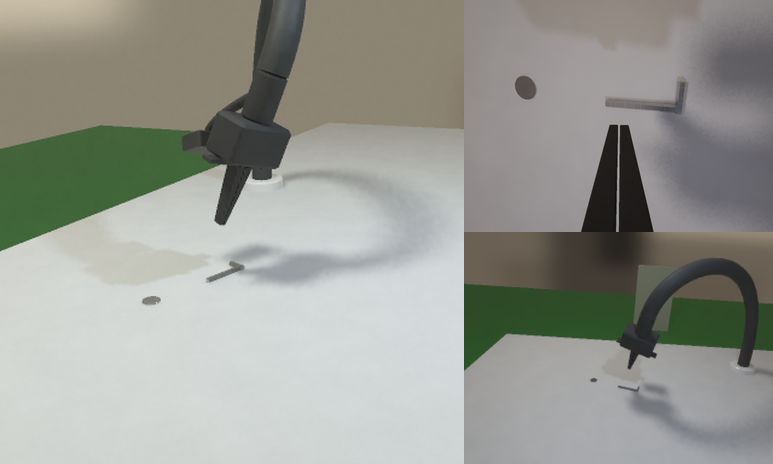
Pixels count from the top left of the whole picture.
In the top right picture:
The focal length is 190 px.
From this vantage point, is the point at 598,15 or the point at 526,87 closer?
the point at 598,15

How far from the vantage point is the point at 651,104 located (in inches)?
6.60

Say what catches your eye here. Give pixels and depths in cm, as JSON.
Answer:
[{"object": "coin", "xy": [525, 87], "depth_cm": 20.0}, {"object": "hex key", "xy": [654, 106], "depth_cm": 16.6}]

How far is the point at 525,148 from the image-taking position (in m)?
0.229

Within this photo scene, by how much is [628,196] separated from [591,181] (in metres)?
0.167

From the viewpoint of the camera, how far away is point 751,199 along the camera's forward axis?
6.94 inches

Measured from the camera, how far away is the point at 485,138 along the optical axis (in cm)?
24.1

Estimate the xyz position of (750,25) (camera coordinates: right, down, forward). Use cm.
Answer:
(9.5, -6.5, 13.7)

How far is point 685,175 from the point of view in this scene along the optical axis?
186mm

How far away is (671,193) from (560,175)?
0.129m

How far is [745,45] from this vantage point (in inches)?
5.56

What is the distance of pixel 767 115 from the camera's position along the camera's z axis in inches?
5.96

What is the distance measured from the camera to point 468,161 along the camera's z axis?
26.3cm

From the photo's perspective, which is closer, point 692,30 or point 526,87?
point 692,30

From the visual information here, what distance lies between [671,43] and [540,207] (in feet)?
0.826

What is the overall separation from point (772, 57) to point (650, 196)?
164 millimetres

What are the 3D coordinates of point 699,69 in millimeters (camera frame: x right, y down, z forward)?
(66, -38, 154)

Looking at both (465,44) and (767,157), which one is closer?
(767,157)
